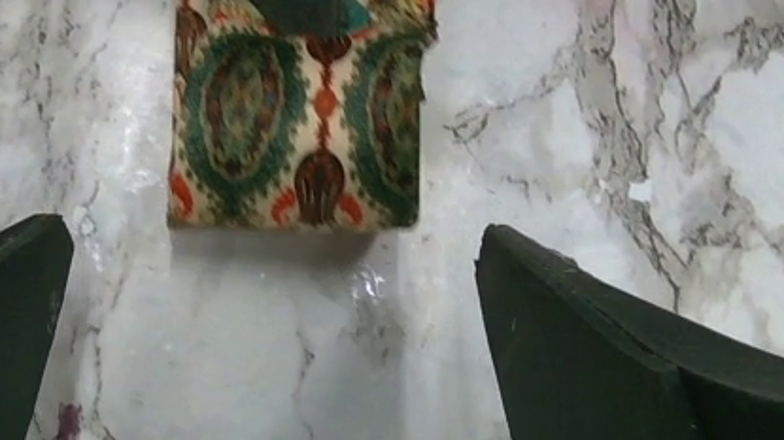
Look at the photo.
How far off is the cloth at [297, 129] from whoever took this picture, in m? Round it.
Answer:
About 0.15 m
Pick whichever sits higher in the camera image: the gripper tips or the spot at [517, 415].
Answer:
The gripper tips
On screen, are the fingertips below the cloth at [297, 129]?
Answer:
Yes
